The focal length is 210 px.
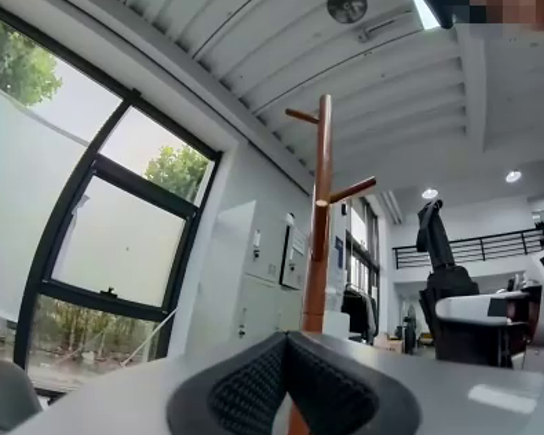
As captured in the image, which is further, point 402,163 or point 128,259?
point 402,163

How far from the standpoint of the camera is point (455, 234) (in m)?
5.442

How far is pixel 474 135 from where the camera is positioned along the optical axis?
4.587 feet

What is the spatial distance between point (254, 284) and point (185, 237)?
2.605 ft

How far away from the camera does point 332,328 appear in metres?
1.665

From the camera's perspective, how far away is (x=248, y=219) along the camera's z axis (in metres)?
1.239

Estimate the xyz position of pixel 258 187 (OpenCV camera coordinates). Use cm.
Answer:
(-13.6, -29.0, 202.3)

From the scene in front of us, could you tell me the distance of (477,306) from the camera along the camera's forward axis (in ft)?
0.439

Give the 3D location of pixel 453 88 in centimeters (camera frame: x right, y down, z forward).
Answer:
(149.6, -113.3, 123.9)

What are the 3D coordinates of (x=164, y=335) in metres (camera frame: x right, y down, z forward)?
(-0.826, 0.871, 1.347)

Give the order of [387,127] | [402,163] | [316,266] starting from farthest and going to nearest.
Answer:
[402,163] → [387,127] → [316,266]

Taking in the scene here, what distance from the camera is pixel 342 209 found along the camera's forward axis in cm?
360.2

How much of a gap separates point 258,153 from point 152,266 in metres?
1.434

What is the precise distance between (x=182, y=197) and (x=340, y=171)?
1900 mm

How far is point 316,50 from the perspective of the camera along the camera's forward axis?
4.315ft

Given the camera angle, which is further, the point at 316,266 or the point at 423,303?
the point at 316,266

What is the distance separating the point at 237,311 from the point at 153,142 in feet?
4.934

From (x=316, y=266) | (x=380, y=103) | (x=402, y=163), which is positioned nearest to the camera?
(x=316, y=266)

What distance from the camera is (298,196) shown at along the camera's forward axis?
2573mm

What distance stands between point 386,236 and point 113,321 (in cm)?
732.0

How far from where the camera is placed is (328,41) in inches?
48.69

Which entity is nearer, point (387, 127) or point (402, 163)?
point (387, 127)

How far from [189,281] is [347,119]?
199.2cm
